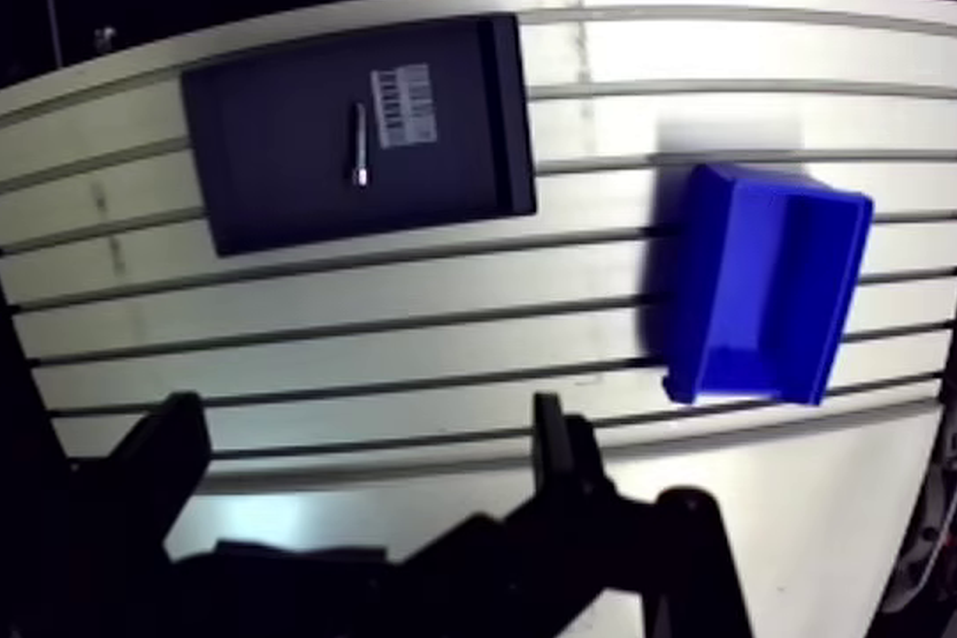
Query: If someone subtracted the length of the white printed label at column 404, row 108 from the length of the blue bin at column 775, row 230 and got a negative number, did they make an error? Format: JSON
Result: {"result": "yes"}
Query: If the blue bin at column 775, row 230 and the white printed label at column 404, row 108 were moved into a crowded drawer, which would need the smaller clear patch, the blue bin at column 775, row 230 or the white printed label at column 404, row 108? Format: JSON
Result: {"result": "the white printed label"}
